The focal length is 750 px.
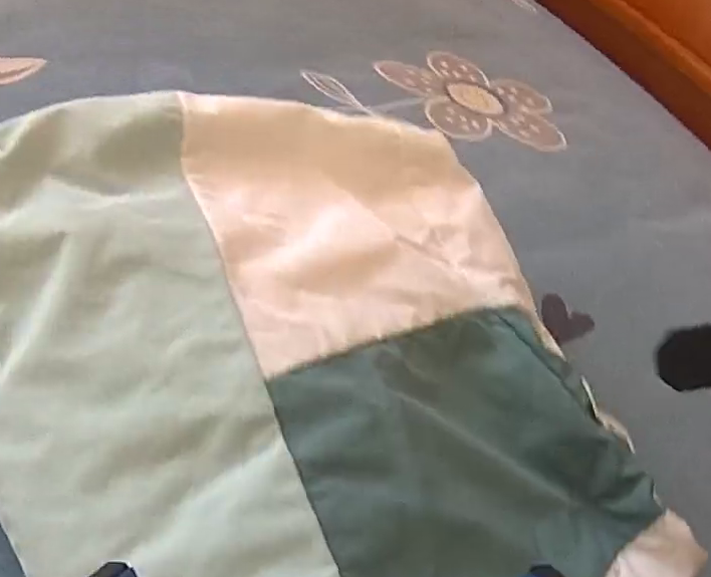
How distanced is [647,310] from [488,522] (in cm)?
27.6

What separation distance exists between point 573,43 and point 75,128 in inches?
26.61

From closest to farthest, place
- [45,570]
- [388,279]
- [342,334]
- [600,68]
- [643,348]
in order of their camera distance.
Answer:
[45,570], [342,334], [388,279], [643,348], [600,68]

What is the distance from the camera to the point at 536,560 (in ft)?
0.806

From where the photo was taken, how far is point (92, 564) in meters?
0.200

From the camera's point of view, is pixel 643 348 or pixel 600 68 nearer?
pixel 643 348

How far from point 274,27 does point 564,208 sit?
0.882ft

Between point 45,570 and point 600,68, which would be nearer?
point 45,570

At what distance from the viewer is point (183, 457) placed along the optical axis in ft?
0.723

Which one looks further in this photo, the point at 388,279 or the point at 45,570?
the point at 388,279

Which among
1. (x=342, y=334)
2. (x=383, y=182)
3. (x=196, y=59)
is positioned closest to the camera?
(x=342, y=334)

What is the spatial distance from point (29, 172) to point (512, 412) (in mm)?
215

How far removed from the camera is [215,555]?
20.5 cm

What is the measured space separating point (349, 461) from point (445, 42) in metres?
0.538

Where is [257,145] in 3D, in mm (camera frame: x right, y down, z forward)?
(-43, -65, 333)

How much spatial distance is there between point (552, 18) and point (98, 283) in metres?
0.771

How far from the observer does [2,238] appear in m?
0.247

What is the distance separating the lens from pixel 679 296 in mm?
497

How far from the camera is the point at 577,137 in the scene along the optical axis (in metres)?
0.620

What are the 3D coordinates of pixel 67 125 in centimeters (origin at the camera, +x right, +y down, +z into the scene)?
(-11.8, -7.1, 29.2)

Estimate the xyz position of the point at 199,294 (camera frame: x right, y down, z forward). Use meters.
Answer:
(-0.054, 0.002, 0.255)

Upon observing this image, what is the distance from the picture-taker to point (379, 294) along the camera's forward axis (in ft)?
0.976

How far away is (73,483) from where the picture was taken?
0.694 feet
